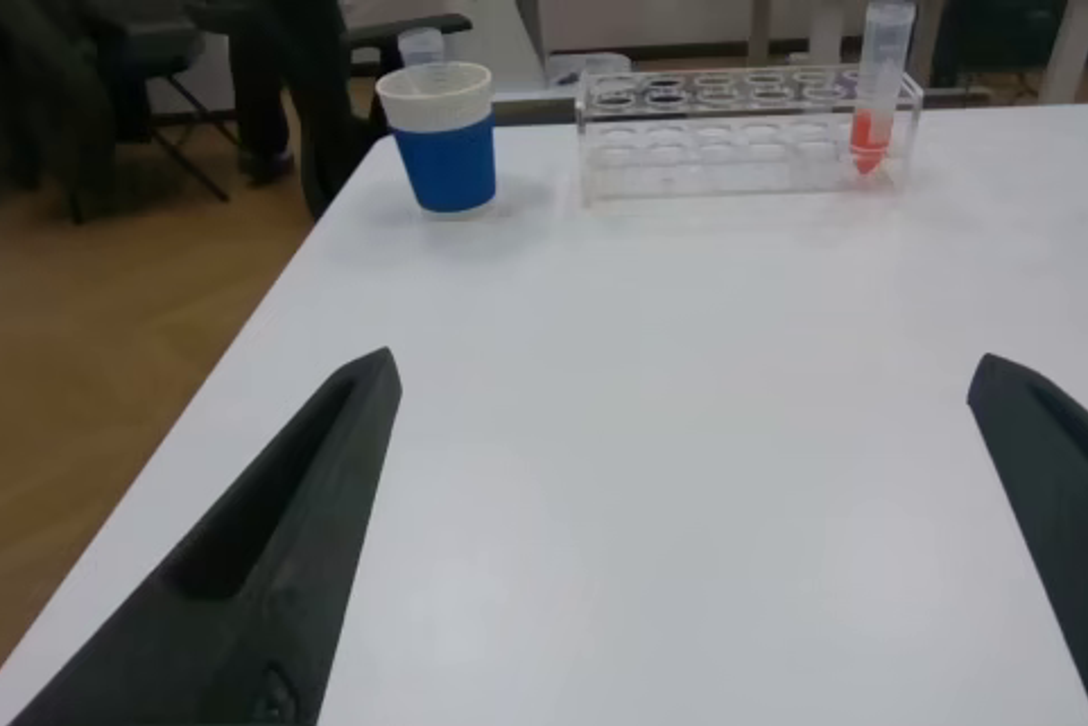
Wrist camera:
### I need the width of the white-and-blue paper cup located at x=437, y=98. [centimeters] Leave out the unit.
6.2

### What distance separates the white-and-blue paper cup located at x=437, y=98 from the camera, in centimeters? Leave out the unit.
46.5

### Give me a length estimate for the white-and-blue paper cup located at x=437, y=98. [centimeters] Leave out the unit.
10.7

